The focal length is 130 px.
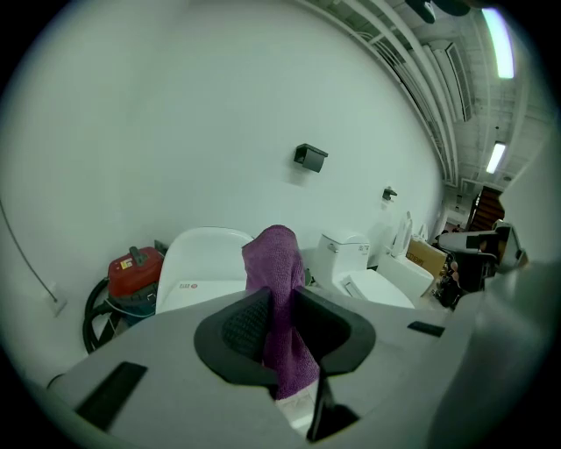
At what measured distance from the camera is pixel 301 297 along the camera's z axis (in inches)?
3.64

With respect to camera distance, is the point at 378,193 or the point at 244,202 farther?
the point at 378,193

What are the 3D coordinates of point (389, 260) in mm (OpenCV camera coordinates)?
(1278, 427, 1253)

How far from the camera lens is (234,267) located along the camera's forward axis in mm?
512

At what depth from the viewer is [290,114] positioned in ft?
2.270

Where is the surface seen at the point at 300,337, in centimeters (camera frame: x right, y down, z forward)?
(1.8, 9.9, 9.4)

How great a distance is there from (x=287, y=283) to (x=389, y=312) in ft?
0.244

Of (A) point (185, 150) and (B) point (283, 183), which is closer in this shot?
(A) point (185, 150)

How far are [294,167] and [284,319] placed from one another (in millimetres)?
866

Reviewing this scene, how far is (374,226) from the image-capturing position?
1.384 meters

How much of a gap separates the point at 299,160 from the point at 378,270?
160.8 cm

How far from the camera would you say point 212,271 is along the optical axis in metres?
0.468

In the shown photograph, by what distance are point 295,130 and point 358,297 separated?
3.404 feet

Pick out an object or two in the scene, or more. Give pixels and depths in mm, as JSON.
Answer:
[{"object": "purple cloth", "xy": [275, 263], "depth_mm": 109}]

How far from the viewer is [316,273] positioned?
861mm

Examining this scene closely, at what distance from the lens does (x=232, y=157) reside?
0.685 metres

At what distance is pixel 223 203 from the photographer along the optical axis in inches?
29.71

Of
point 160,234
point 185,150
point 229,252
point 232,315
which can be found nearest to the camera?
point 232,315
